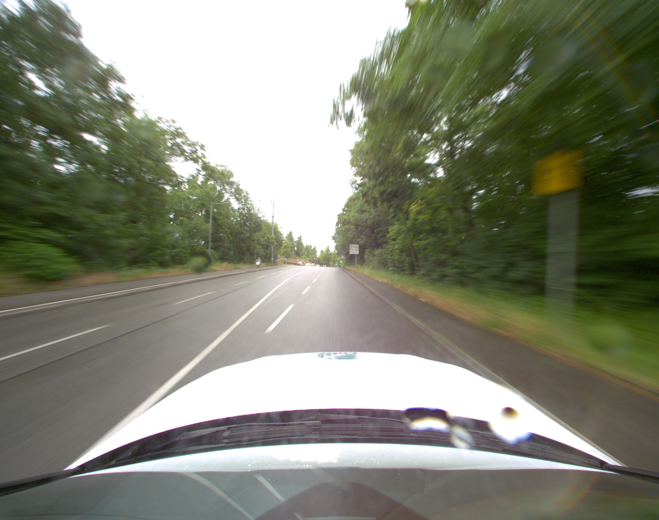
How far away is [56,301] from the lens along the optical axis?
27.4ft

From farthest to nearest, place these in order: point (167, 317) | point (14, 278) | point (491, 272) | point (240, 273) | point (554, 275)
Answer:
1. point (240, 273)
2. point (14, 278)
3. point (491, 272)
4. point (167, 317)
5. point (554, 275)

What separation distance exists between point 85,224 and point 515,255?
19708 mm

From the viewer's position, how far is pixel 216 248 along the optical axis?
111 ft

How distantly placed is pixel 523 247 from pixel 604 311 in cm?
240

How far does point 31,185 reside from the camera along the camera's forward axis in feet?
35.8

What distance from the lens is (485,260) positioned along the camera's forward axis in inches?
316

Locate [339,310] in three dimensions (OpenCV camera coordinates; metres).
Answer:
(0.16, 1.54, 7.34)

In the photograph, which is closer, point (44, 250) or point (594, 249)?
point (594, 249)

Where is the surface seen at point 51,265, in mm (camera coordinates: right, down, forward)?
(-12235, 321, 10664)

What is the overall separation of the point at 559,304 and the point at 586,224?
1.94m

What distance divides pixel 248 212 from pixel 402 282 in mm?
34984

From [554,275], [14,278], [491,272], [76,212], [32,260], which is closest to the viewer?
[554,275]

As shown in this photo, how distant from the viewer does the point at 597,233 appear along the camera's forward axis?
4.89 metres

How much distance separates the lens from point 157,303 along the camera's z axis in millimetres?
8711

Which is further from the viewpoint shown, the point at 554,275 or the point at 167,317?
the point at 167,317

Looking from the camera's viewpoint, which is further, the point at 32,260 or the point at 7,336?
the point at 32,260

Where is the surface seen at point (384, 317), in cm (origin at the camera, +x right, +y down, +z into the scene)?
(131, 153, 649)

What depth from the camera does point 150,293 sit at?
37.7ft

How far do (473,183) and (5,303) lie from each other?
564 inches

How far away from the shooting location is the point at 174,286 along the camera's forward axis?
14.4 m

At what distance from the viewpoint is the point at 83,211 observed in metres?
13.6

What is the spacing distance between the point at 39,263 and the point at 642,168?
20796 mm
